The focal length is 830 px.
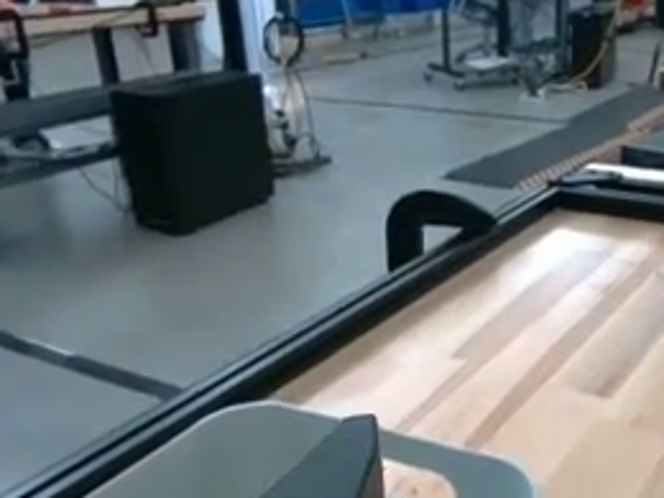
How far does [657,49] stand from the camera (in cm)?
469.1

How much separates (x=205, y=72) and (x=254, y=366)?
11.808 feet

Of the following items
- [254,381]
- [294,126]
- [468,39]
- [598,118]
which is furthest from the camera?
[468,39]

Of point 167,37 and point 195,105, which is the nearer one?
point 195,105

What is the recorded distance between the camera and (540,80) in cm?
515.0

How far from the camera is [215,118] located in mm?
3767

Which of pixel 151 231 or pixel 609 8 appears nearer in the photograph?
pixel 151 231

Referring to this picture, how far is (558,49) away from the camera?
199.62 inches

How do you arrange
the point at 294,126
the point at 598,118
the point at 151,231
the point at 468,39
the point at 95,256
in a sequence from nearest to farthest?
the point at 95,256 < the point at 151,231 < the point at 598,118 < the point at 294,126 < the point at 468,39

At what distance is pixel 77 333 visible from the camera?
2.82 meters

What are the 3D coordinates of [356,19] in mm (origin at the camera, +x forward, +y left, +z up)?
(5390, -181, 1419)

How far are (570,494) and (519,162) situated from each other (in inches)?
147.81

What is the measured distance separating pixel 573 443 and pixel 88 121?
4.07 m

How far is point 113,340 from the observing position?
9.032 feet

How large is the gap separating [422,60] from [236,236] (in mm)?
2878

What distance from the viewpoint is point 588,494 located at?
1.249 feet

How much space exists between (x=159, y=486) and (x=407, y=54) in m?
6.00

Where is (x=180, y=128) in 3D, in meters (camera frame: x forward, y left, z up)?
(3.634, 0.581, 0.474)

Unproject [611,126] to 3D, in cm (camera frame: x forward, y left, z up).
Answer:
(432.6, -149.5, 67.2)

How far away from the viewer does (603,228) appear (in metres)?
0.74

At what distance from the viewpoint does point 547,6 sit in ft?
18.19

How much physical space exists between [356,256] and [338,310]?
269.7 cm

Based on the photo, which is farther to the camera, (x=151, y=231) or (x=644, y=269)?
(x=151, y=231)
